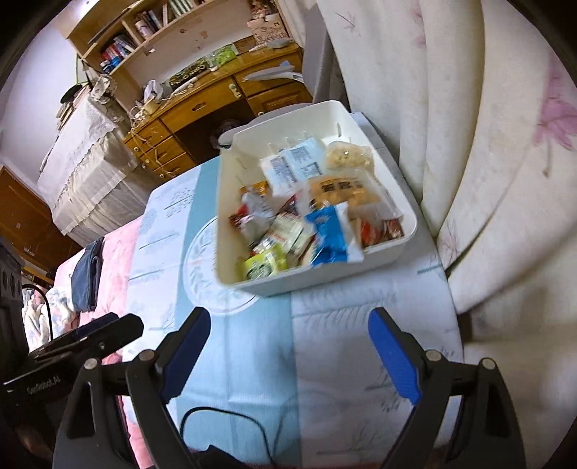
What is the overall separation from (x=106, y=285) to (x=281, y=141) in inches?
35.88

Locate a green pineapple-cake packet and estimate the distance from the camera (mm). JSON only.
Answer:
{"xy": [265, 265], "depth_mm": 274}

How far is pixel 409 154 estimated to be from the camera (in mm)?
274

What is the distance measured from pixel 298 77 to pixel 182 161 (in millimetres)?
890

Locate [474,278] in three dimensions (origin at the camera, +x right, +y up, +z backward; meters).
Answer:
(0.191, -0.031, -0.168)

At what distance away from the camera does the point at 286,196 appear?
34.8 cm

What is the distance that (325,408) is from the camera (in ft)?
0.74

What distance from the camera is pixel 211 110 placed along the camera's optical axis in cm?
95.5

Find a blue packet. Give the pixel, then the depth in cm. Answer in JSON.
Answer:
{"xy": [330, 235], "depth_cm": 21.4}

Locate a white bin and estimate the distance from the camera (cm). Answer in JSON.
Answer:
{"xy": [374, 253], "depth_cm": 22.6}

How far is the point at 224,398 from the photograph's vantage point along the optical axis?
0.878 feet

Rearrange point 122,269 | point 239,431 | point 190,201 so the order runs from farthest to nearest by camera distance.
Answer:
point 122,269
point 190,201
point 239,431

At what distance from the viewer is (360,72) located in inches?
12.69

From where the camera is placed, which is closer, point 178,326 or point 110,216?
point 178,326

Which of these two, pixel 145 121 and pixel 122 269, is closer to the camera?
pixel 122 269

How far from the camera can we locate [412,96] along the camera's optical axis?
0.18 m

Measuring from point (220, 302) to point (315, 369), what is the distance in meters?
0.18

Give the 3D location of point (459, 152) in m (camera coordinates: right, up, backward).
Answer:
(0.157, 0.089, -0.144)

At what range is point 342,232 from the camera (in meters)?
0.21

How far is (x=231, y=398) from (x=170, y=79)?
1694 mm
